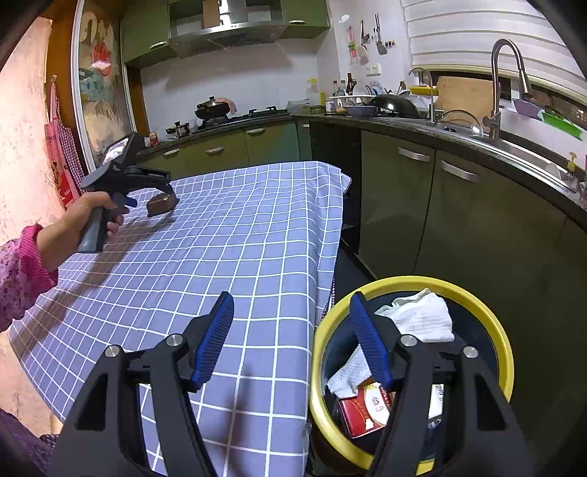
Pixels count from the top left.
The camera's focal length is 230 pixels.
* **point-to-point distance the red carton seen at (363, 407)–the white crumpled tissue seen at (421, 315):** 4.7 in.
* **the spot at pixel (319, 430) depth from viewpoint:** 5.3 in.
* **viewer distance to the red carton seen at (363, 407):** 6.7 in.
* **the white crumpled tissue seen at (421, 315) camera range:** 8.4 in.
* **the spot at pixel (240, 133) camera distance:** 58.5 in.
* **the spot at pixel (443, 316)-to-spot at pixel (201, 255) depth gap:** 2.7 in.
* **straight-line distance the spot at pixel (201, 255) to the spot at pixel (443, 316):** 11.9 in.
